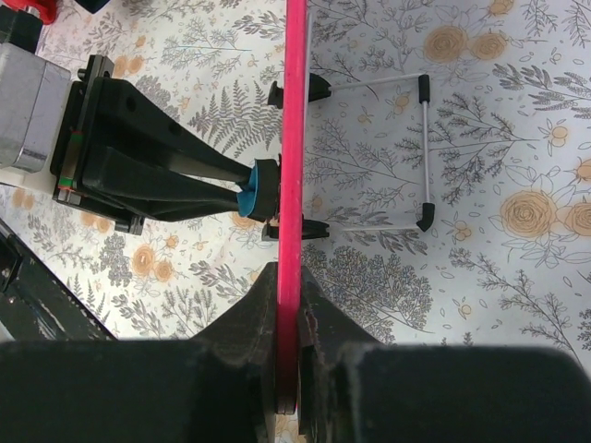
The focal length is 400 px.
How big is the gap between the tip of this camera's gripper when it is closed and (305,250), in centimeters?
26.6

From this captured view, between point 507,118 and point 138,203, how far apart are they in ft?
1.011

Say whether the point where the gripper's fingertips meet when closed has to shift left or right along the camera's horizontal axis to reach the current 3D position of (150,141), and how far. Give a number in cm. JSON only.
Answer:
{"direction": "left", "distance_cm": 8.1}

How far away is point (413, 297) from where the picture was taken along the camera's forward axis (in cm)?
35.6

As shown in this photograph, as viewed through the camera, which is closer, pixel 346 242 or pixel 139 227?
pixel 139 227

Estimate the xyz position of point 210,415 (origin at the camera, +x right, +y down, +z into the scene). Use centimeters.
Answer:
(-0.8, 1.7, 3.5)

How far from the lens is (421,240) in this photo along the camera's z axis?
36.2 centimetres

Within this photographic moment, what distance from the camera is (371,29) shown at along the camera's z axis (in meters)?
0.428

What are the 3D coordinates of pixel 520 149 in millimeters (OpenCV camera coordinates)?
(189, -60, 338)

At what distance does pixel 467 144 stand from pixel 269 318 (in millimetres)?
324

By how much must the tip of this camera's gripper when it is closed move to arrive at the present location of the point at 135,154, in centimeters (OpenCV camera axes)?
(-9.2, -5.9, 8.7)

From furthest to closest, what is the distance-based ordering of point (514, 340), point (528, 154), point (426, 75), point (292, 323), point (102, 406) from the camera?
point (426, 75), point (528, 154), point (514, 340), point (292, 323), point (102, 406)

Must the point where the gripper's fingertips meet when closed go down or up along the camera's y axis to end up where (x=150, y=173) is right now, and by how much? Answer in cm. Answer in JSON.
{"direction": "up", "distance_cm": 4.6}

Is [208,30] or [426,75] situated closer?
[426,75]

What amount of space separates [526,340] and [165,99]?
1.686ft

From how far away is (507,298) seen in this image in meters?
0.322

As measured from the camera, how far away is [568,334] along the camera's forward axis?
29.9cm

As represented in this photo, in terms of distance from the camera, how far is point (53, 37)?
29.37 inches

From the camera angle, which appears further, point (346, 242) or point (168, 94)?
point (168, 94)

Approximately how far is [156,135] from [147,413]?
0.722ft

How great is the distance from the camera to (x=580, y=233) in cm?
30.8

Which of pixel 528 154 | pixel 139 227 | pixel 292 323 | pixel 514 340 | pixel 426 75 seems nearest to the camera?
pixel 292 323

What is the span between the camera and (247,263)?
44.5cm

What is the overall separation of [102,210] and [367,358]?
24.5 centimetres

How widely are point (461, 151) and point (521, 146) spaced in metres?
0.047

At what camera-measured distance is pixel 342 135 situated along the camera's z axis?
420 mm

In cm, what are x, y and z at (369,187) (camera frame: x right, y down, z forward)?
(7.3, -3.3, 39.5)
